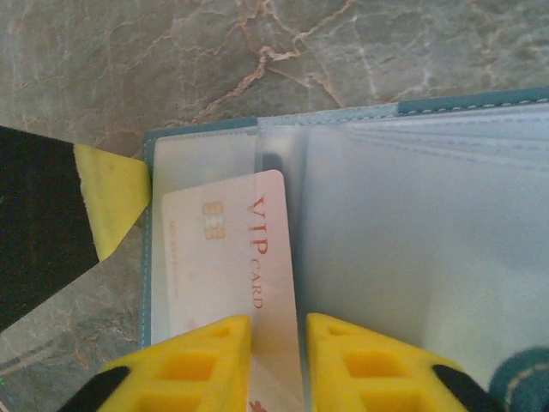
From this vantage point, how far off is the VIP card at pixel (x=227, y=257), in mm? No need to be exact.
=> Around 109mm.
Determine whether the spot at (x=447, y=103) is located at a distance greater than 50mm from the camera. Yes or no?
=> Yes.
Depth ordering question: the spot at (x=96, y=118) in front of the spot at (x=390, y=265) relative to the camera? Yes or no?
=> No.
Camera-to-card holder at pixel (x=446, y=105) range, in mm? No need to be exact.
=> Around 78mm.
